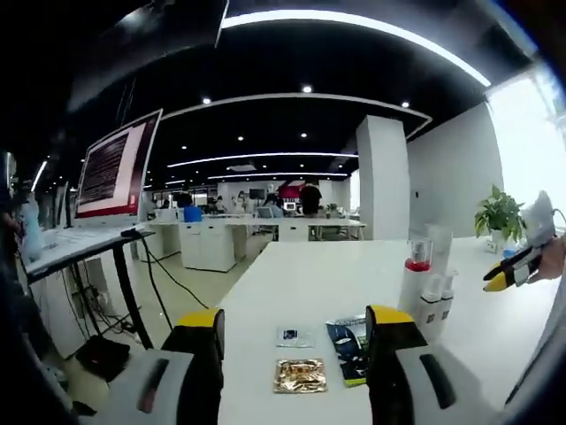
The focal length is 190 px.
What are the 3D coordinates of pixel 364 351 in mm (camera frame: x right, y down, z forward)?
(108, 188, 212)

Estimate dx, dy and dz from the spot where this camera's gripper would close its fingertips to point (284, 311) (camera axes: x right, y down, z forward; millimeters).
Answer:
(-12, 127, 227)

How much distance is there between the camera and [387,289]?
0.423m

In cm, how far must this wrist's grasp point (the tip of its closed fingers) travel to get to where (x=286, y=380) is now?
15.2

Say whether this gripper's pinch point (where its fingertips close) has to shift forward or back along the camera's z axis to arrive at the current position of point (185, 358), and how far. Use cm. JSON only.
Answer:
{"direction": "back", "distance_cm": 7.1}

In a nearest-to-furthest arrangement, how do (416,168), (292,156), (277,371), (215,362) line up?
(215,362), (277,371), (416,168), (292,156)

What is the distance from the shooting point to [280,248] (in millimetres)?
937

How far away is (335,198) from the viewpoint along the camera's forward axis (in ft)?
15.042

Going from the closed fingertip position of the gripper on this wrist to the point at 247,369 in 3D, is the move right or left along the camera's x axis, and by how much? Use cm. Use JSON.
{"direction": "left", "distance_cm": 5.6}

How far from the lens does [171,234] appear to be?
2989mm

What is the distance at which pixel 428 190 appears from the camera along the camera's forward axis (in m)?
2.680

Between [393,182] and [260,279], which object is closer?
[260,279]

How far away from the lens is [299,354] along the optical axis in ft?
0.737

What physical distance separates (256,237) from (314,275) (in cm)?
414.0

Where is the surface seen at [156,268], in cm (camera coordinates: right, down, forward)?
(-210.7, 70.1, 232.0)

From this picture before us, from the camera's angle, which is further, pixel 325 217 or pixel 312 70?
pixel 325 217

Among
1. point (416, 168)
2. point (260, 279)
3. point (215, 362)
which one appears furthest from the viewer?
point (416, 168)

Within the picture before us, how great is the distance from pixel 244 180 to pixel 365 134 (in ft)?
10.259

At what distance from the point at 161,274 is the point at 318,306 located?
2.642m

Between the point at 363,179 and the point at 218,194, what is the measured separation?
344.0 cm

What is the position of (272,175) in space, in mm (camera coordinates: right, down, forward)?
(-467, -1218, 4613)

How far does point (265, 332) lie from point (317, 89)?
2832 millimetres

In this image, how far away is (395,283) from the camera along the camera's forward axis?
44.5 centimetres

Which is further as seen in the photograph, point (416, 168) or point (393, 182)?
point (416, 168)

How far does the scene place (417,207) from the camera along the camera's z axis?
2.995m

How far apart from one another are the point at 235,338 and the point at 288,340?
87 mm

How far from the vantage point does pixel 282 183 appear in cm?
466.5
